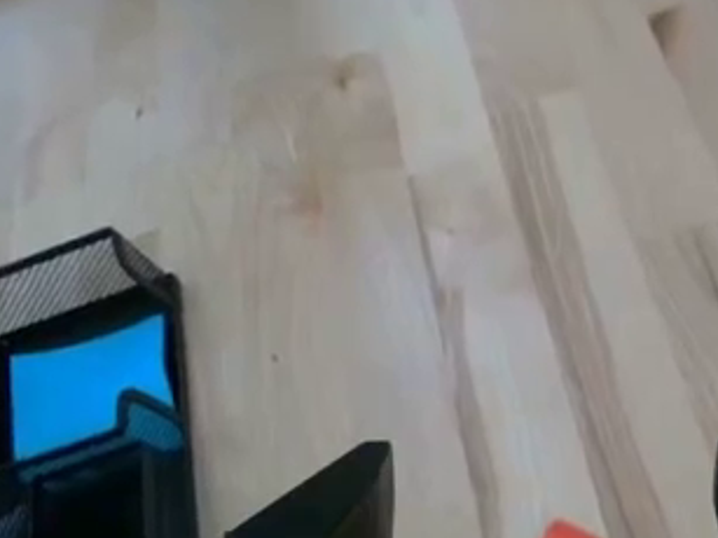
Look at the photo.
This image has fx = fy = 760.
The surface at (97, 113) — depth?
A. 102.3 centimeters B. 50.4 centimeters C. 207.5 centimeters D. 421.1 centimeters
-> B
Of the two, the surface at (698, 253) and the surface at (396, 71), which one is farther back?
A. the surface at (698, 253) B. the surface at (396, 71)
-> B
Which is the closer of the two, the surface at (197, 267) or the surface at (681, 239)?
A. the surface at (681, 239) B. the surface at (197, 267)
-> A
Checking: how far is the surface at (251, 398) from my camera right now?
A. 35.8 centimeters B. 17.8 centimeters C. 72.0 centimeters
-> A
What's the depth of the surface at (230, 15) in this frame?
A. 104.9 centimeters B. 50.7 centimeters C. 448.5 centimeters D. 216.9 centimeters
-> B
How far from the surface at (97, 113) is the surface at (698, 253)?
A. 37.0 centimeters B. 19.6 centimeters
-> A
